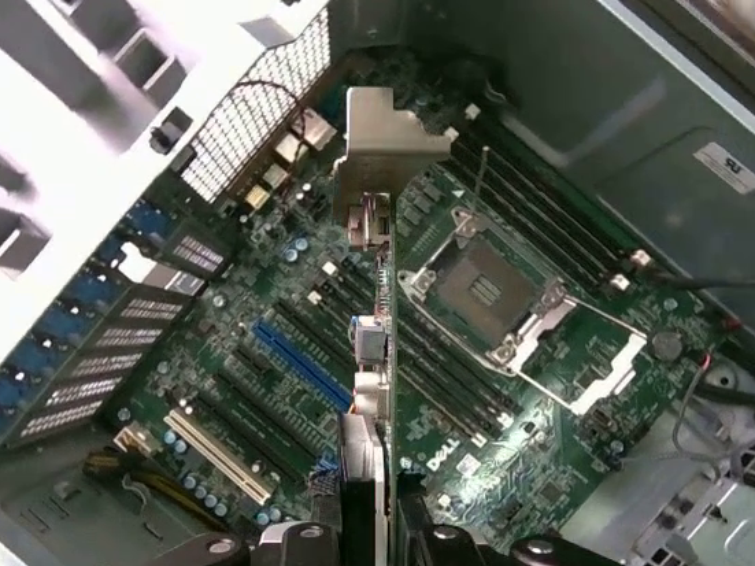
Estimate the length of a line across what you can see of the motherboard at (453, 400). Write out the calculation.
Real size ≈ 30.3 cm
Opposite edges: (228, 203), (576, 508)
Apparent size = √((576 - 228)² + (508 - 203)²) = 463 px
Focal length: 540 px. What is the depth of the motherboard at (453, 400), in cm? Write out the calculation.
Depth = focal length × real size / apparent size = 540 × 30.3 / 463 = 35.3 cm
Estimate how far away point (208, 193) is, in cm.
31.1
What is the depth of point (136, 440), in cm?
33.8
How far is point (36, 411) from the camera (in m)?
0.265
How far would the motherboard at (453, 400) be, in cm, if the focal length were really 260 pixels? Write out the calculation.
Depth = focal length × real size / apparent size = 260 × 30.3 / 463 = 17.0 cm
